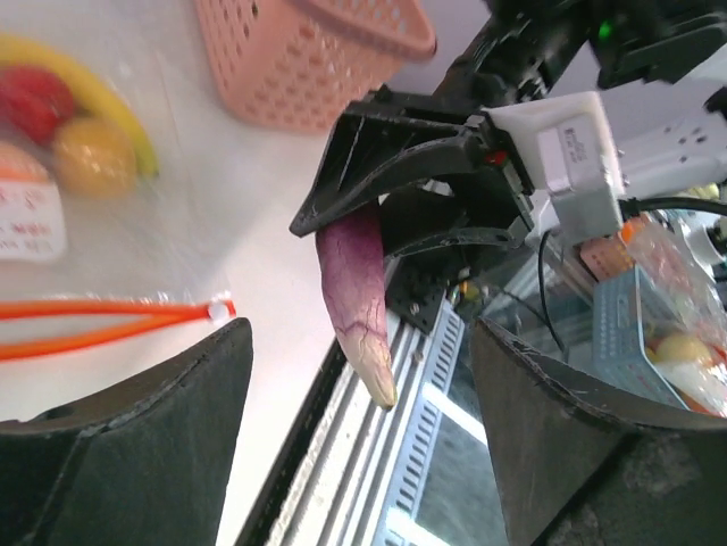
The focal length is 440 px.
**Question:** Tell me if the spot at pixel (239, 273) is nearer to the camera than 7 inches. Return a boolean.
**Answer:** False

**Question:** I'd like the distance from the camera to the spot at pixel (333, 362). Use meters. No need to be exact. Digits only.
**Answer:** 0.43

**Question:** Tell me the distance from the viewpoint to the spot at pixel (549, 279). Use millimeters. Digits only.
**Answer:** 750

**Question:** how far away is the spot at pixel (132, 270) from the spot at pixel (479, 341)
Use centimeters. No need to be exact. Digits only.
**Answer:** 31

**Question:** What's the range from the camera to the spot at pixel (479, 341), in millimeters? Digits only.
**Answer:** 136

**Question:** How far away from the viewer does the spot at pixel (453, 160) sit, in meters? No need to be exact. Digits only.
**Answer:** 0.21

